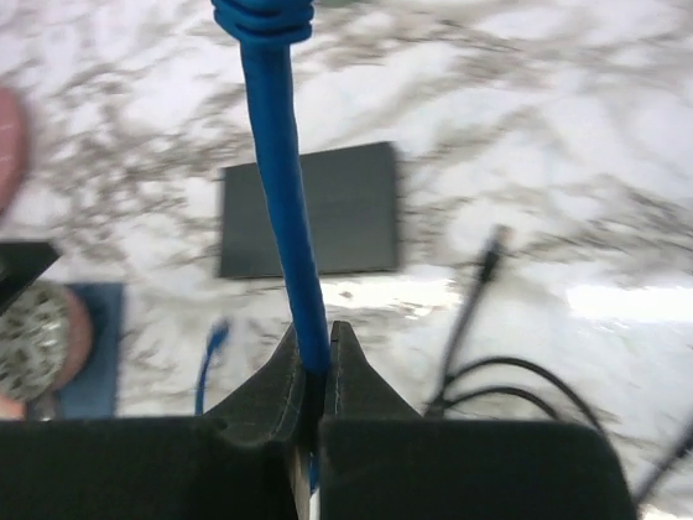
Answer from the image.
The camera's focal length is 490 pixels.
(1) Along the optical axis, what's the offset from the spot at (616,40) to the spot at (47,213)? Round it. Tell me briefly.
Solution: 20 cm farther.
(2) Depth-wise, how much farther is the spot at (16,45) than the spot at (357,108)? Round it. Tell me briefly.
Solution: Something like 20 cm.
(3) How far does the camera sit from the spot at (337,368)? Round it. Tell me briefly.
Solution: About 10 cm from the camera.
